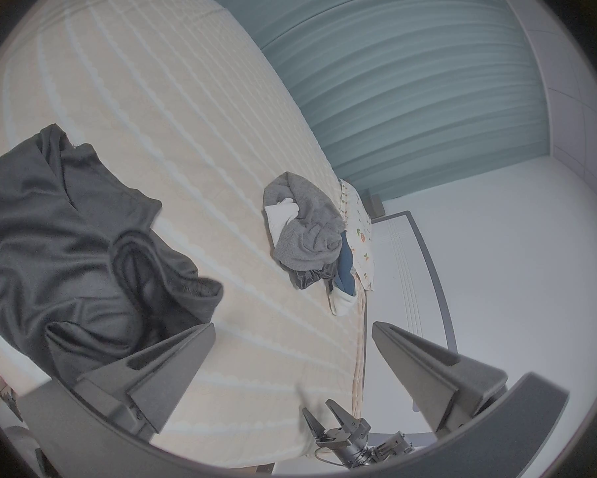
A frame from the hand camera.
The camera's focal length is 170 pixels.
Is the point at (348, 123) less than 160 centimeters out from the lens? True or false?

true

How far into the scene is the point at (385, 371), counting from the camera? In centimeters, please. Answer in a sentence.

The estimated depth of the point at (385, 371) from the camera is 60.4 centimeters.

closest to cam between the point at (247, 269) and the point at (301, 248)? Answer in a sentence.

Comparing how far the point at (247, 269) and the point at (301, 248) are from the camera, the nearer is the point at (247, 269).

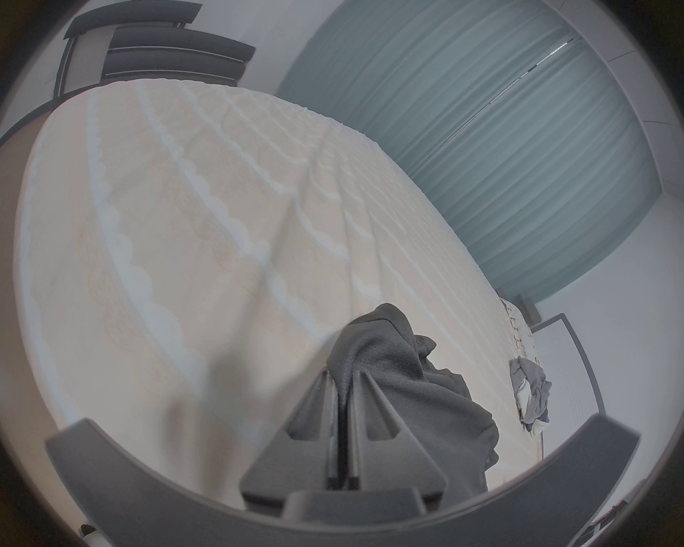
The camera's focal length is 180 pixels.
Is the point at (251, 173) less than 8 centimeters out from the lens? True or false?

false

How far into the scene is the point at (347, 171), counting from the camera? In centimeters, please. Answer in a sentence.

The estimated depth of the point at (347, 171) from the camera is 34.9 centimeters.

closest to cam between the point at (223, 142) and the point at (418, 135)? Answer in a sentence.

Comparing how far the point at (223, 142) and the point at (418, 135) are from the camera, the nearer is the point at (223, 142).

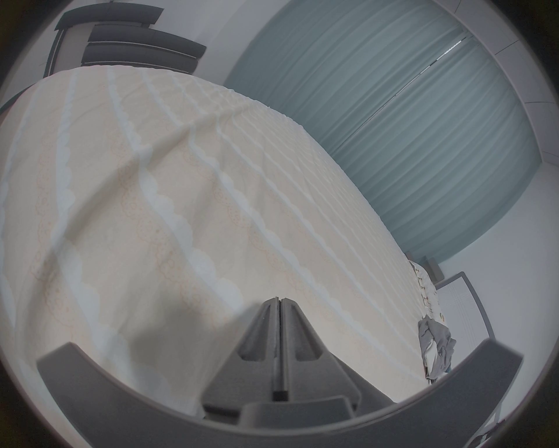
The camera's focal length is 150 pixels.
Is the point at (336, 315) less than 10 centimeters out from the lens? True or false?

false

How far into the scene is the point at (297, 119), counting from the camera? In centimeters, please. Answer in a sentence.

The estimated depth of the point at (297, 119) from the camera is 131.5 centimeters.

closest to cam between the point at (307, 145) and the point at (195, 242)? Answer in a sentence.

Comparing how far the point at (307, 145) and the point at (195, 242) are from the camera, the nearer is the point at (195, 242).

